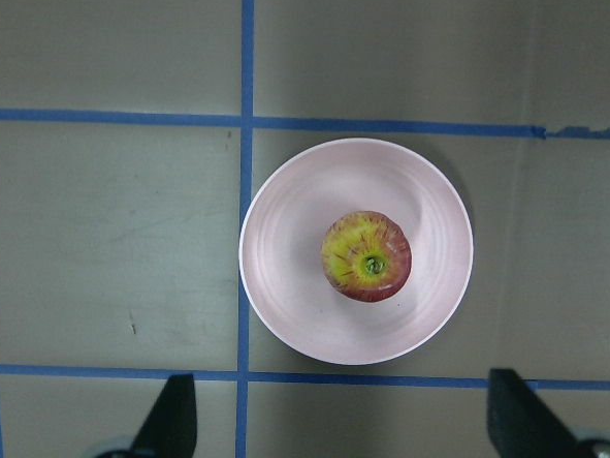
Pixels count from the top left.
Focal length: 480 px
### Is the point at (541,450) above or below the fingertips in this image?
Below.

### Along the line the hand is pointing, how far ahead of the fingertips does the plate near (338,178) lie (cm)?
Approx. 26 centimetres.

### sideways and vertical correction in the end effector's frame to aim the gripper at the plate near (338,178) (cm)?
2 centimetres right; 6 centimetres up.

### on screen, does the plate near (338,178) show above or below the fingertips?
Above.

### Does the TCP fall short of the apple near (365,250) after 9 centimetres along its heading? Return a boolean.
True

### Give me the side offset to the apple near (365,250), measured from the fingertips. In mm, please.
36 millimetres right.

